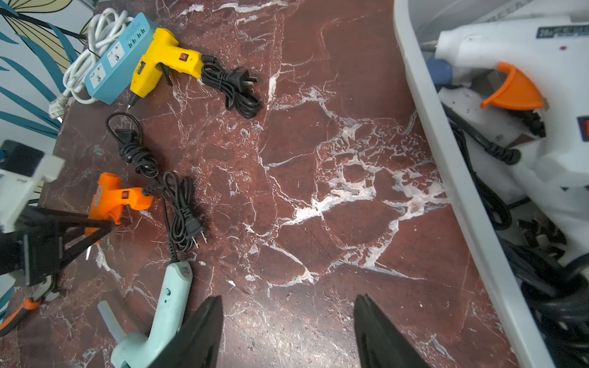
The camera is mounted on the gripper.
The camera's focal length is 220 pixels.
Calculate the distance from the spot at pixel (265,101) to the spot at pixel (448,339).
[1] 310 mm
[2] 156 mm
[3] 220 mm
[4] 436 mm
1
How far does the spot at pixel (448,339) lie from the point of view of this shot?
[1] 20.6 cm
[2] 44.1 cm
1
